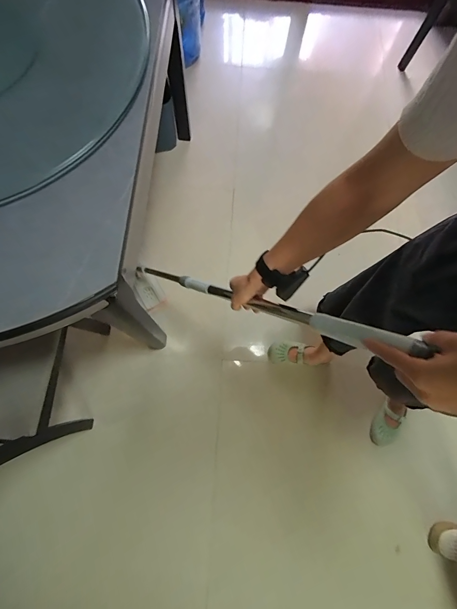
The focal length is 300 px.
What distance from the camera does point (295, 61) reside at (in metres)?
1.79

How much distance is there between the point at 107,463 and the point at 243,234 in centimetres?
130.8

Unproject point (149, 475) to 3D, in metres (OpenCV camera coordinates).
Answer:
(-0.361, 0.779, 1.360)

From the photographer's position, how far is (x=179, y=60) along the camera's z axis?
1191mm

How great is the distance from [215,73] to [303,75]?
0.60 metres

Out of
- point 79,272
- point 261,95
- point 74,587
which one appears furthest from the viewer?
point 261,95

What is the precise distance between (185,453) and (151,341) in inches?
23.81

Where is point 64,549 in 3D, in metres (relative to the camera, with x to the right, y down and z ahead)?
(-0.644, 0.964, 1.178)

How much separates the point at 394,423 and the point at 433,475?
10.01 inches

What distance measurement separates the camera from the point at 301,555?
105.3 cm

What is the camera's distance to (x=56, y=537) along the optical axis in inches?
47.13

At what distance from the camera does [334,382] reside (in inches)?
55.11

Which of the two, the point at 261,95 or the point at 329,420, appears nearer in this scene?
the point at 329,420

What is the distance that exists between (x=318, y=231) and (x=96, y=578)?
1.51m

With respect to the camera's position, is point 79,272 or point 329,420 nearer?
point 79,272

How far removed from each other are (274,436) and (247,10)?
2.35 m

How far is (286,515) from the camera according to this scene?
1132 mm

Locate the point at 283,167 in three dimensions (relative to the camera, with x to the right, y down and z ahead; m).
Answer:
(0.302, -0.751, 1.643)

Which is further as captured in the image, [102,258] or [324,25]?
[324,25]

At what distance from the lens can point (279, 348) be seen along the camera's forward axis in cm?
122.0

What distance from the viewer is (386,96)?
172.7cm

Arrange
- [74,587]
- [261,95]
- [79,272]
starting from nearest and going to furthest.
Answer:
1. [79,272]
2. [74,587]
3. [261,95]

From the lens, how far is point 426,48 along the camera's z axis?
1535 millimetres
